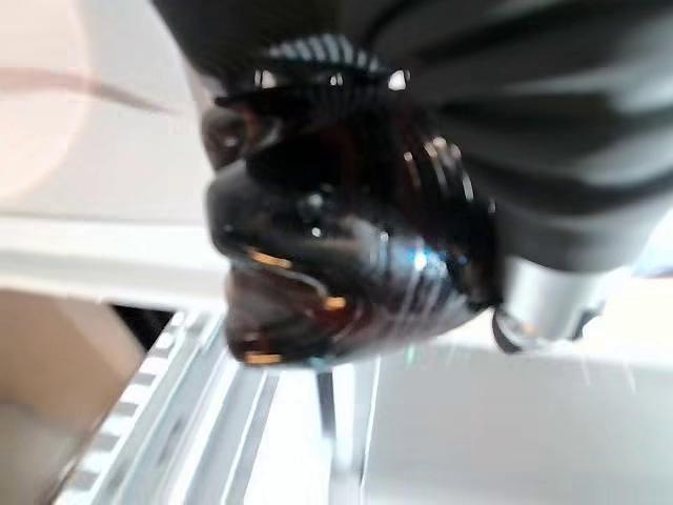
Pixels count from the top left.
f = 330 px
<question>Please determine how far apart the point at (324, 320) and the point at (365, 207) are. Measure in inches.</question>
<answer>1.1</answer>
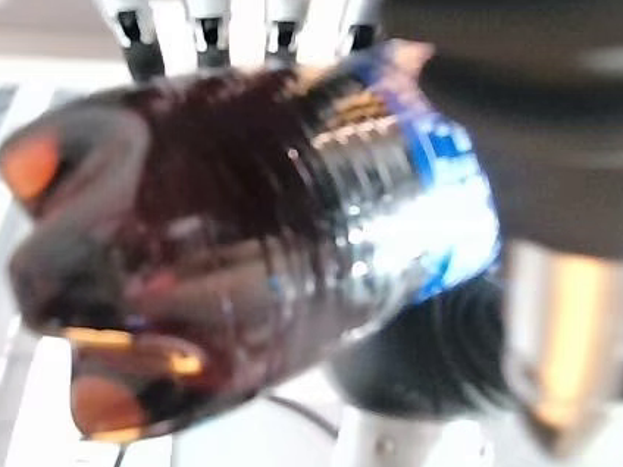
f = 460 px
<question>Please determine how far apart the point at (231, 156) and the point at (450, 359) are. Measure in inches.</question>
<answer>4.2</answer>
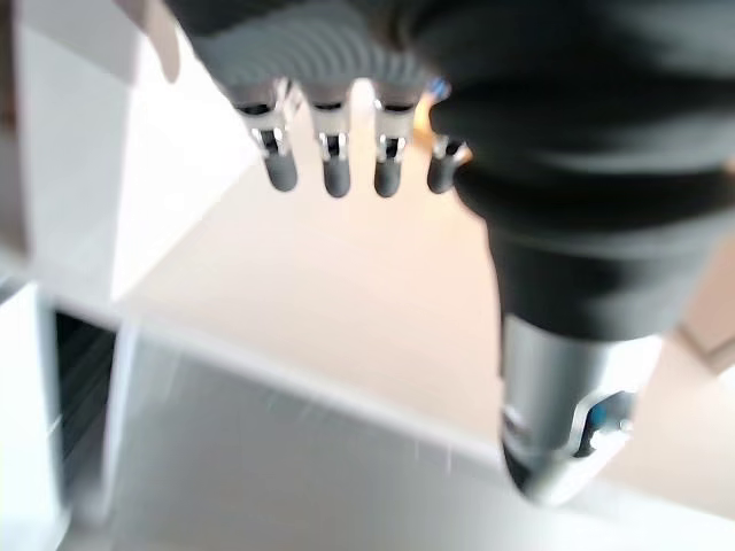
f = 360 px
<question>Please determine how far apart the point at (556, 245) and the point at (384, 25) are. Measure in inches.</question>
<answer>1.8</answer>
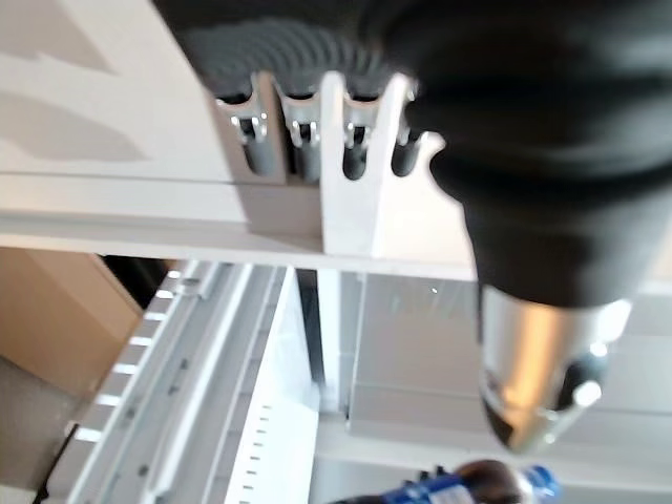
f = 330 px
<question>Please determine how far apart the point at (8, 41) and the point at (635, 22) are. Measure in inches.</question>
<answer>11.6</answer>
